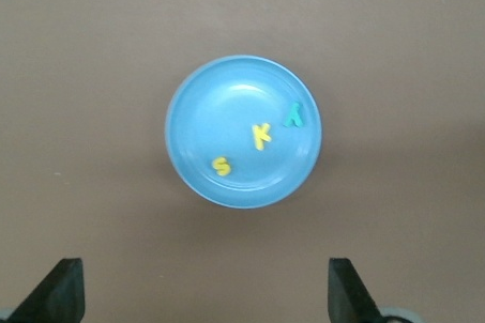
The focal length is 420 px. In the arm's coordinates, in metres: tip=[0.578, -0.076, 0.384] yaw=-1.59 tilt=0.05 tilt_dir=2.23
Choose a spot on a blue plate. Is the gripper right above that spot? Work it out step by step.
Blue plate: at (243, 119)
Where the gripper would land: (237, 122)
Offset right in the picture ≈ 0.008 m
Offset up in the picture ≈ 0.004 m
Picture right, in the arm's axes = (cos(yaw), sin(yaw)) = (cos(-1.59), sin(-1.59)) = (-0.019, -1.000)
Picture up, in the arm's axes = (-sin(yaw), cos(yaw)) = (1.000, -0.019)
Move = offset right × picture right + offset up × picture up = 0.008 × (-0.019, -1.000) + 0.004 × (1.000, -0.019) = (0.004, -0.008) m
Goal = tip + move = (0.578, -0.076) + (0.004, -0.008) = (0.582, -0.084) m
Length of the move = √(0.004² + (-0.008)²) = 0.009 m
Lined up (within 0.02 m)? 0.009 < 0.02, so yes
